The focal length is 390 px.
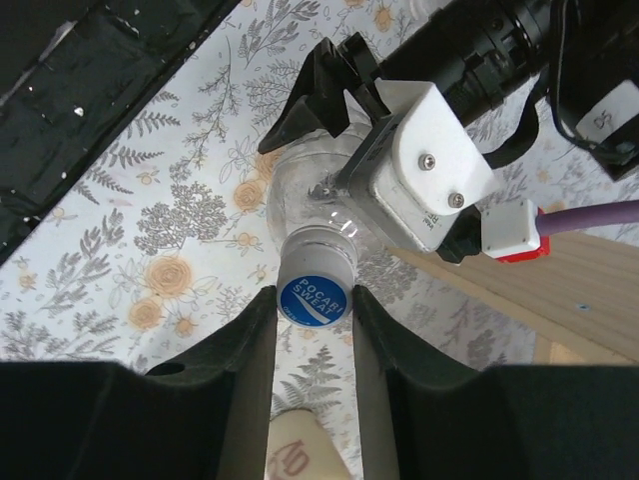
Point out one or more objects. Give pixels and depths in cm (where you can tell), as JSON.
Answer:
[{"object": "blue bottle cap", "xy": [314, 298], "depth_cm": 13.8}, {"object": "clear bottle", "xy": [306, 195]}]

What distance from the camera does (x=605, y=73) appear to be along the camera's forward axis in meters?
0.152

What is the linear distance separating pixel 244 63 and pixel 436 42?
0.207 meters

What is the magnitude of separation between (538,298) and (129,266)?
1.117ft

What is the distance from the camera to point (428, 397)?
0.044m

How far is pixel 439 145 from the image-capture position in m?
0.133

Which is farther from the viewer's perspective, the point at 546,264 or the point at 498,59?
the point at 546,264

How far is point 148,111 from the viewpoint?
1.059 ft

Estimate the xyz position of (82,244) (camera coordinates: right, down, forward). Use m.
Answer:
(-0.202, 0.000, 0.331)

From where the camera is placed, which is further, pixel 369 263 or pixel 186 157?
pixel 369 263

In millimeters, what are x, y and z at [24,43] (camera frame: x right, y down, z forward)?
(-214, -145, 282)

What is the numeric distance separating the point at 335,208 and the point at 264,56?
0.241 m

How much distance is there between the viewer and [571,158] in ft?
1.735

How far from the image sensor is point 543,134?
498 mm

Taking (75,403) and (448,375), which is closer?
(75,403)

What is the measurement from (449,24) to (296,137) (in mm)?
98

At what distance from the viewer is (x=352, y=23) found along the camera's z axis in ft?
1.206

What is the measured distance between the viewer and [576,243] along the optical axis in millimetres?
401
